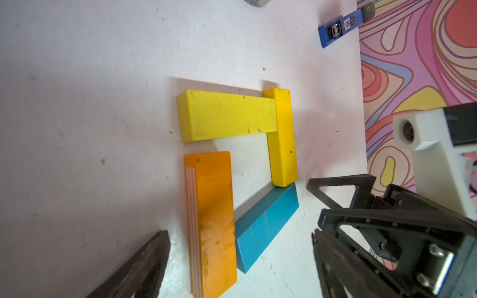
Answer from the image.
the teal bar at 265,224 sideways correction (millimeters; positive means right): +22
the orange bar at 214,219 gripper-relative location (millimeters; positive means right and up and forward): -16, +1, +14
the side yellow bar at 281,139 depth estimate (millimeters): 161
